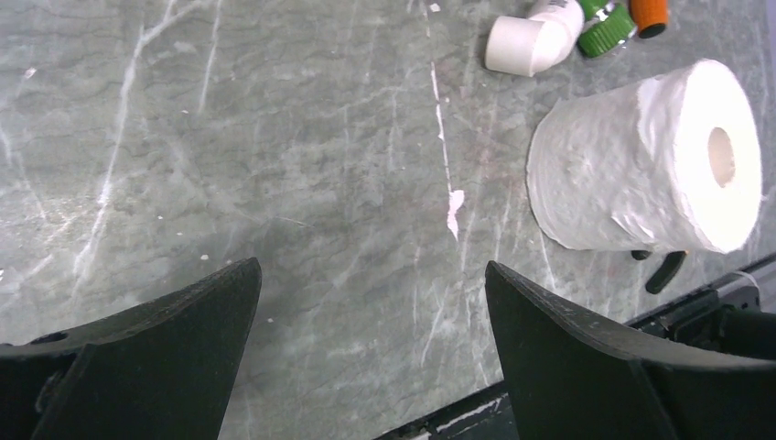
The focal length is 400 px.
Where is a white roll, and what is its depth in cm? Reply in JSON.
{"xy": [645, 173], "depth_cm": 22.0}
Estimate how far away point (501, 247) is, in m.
0.278
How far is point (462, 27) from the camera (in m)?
0.269
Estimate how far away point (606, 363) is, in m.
0.071
